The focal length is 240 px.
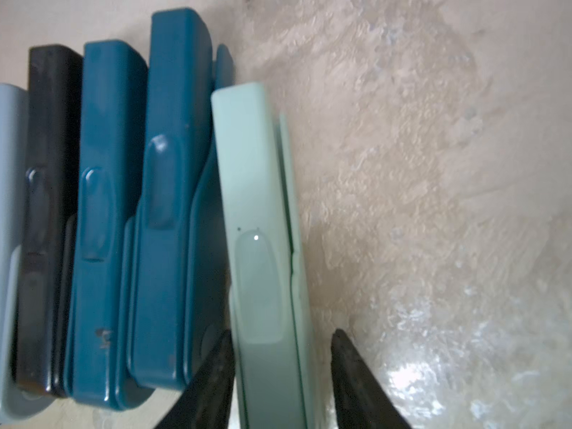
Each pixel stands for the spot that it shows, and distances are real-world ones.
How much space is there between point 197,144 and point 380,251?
8.9cm

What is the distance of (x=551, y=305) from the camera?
97mm

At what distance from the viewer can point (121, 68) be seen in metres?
0.095

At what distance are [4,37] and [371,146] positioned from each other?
0.240 meters

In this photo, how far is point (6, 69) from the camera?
0.152 m

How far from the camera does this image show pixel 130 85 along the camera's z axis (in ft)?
0.317

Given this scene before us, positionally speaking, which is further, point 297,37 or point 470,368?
point 297,37

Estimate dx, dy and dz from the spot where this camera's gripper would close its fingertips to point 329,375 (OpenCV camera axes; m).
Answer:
(0.020, 0.018, 0.014)

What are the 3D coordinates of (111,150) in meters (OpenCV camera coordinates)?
(-0.068, -0.023, 0.093)

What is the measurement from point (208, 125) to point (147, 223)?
0.144ft

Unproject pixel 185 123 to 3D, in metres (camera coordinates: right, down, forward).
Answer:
(-0.038, -0.033, 0.092)

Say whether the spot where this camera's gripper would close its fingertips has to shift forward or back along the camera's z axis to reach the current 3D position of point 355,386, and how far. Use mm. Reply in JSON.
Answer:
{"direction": "back", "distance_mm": 27}

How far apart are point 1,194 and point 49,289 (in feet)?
0.148

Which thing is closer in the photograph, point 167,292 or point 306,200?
point 167,292

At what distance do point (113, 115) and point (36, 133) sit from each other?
37 millimetres

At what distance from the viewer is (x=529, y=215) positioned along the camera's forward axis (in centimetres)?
10.1

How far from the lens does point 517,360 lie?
0.322 feet

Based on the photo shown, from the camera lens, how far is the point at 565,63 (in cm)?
10.2

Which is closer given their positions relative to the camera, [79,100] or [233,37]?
[79,100]

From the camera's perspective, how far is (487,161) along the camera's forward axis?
0.342 feet

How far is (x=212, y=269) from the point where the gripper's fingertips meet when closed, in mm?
42

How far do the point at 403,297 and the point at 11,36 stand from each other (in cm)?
27.3

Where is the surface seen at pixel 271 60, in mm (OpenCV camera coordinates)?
(-8, -74, 123)

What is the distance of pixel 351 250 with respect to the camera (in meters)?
0.111

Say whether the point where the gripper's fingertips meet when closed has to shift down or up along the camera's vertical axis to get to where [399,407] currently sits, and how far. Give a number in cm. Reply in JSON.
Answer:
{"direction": "down", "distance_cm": 2.7}
